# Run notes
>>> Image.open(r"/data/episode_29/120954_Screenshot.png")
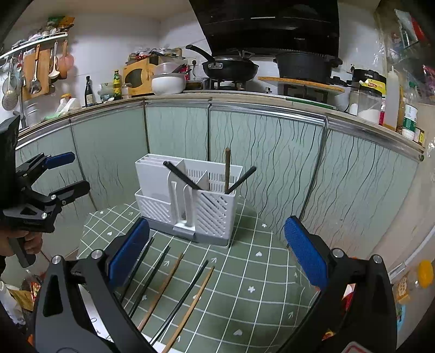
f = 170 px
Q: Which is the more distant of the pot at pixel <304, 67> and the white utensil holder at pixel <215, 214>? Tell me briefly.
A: Looks like the pot.
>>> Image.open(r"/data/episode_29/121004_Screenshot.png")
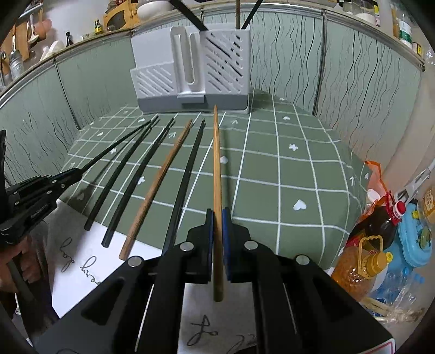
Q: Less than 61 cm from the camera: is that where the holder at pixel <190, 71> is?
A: Yep
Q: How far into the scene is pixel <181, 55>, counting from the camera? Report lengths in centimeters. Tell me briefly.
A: It's roughly 24.2 cm from the lens.
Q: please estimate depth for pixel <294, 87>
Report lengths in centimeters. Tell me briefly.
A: Around 49.3 cm.
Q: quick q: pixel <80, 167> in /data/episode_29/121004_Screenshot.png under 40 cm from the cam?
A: Yep
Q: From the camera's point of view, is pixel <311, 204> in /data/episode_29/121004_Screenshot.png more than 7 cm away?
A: Yep
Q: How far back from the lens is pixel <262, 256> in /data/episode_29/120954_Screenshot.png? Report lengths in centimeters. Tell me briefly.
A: I'd say 35.0 cm.
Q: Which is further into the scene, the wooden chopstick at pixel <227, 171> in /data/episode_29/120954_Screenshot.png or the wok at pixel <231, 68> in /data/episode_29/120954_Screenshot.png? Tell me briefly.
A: The farther one is the wok.
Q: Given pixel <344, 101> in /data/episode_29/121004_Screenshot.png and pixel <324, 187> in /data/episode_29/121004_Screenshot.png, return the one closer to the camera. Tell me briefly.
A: Pixel <324, 187> in /data/episode_29/121004_Screenshot.png is closer to the camera.
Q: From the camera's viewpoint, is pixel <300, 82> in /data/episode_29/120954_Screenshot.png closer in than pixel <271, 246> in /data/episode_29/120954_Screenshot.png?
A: Nope
